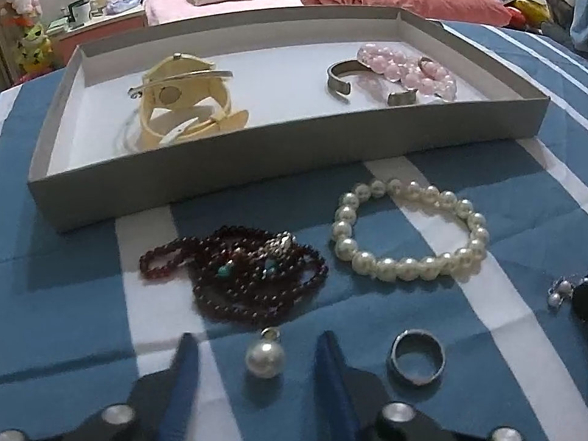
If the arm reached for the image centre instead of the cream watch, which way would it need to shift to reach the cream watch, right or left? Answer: Left
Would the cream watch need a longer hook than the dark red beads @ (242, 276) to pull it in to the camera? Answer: Yes
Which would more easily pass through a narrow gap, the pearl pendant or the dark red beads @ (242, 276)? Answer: The pearl pendant
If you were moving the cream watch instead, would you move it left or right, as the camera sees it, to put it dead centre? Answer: Right
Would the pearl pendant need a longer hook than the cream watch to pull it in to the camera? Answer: No
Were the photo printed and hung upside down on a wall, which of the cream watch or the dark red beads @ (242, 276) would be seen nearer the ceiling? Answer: The dark red beads
